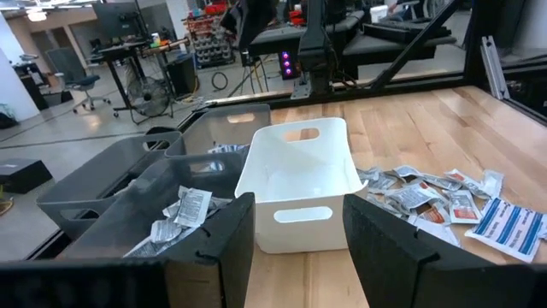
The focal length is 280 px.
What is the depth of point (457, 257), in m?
0.061
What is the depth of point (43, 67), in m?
4.021
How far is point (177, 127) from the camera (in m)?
0.689
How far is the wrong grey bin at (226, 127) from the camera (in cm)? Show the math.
Physical span ≈ 17.3 cm
Edge pixels: (179, 138), (269, 117)
Span in the image = √((269 - 179)² + (138 - 117)²) = 92 px
Depth = focal length × physical span / span in the image = 280 × 17.3 / 92 = 52.7 cm
